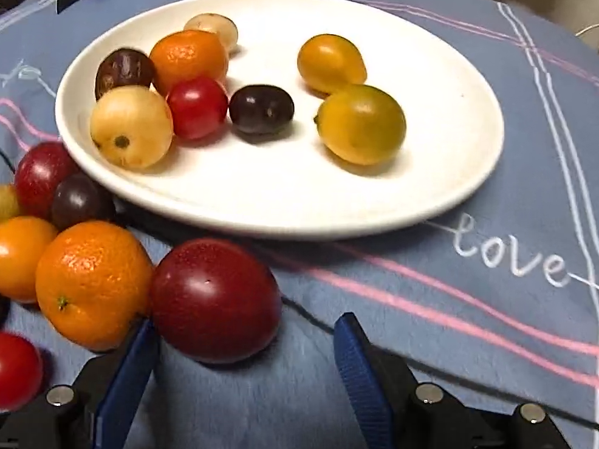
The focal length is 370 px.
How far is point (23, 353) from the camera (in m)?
0.107
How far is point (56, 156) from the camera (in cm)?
14.9
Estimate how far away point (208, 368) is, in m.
0.121
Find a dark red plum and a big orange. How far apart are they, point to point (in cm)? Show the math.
Dark red plum: pixel (215, 299), depth ≈ 10.2 cm
Big orange: pixel (94, 293), depth ≈ 10.8 cm
Offset across the image ≈ 3.9 cm
Depth offset = 10.8 − 10.2 = 0.6 cm
Straight-line distance = √(offset across the image² + depth offset²) = √(3.9² + 0.6²) = 3.9 cm
